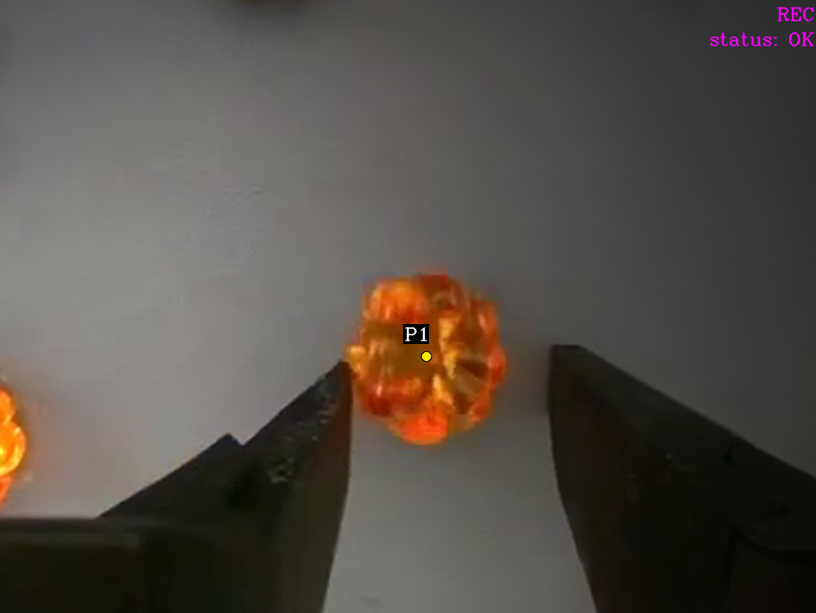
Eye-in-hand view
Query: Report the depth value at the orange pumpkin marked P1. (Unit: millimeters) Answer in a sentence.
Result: Judging by eye, the orange pumpkin marked P1 is 97 mm from the camera.
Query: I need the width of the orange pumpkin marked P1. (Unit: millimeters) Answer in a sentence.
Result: The physical width of the orange pumpkin marked P1 comes out to 21 mm.
